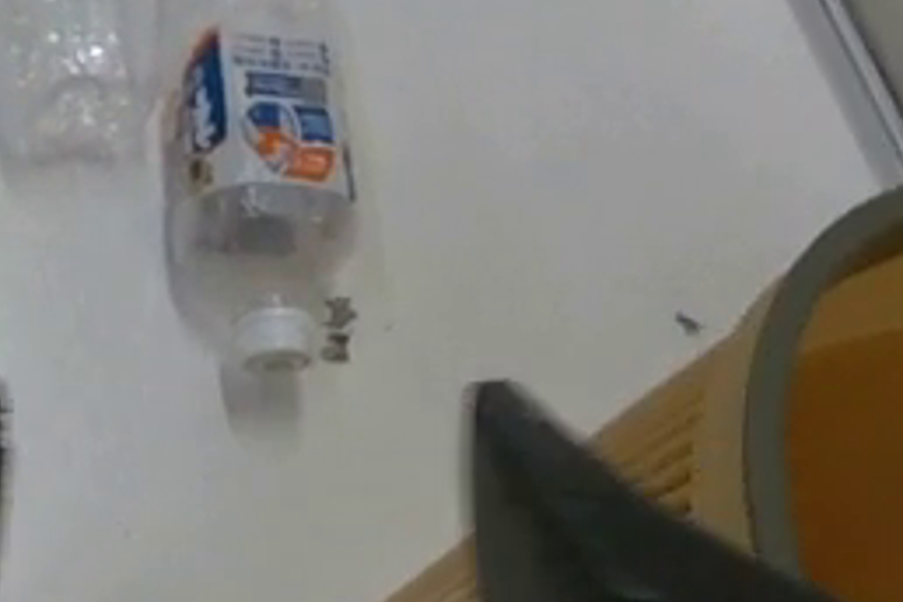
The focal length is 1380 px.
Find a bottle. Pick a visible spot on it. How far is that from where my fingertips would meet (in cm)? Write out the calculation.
Where the fingertips would meet: at (229, 411), depth ≈ 14.9 cm
Bottle: at (257, 113), depth ≈ 52.1 cm
Ahead = object depth - fingertip depth = 52.1 - 14.9 = 37.2 cm
Right of the fingertips ≈ -0.4 cm
Down from the fingertips ≈ -6.5 cm
Straight-line distance = √(ahead² + right² + down²) = √(37.2² + (-0.4)² + (-6.5)²) = 37.8 cm
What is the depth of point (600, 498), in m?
0.107
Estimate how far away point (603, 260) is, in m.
0.616
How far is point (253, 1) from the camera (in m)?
0.544
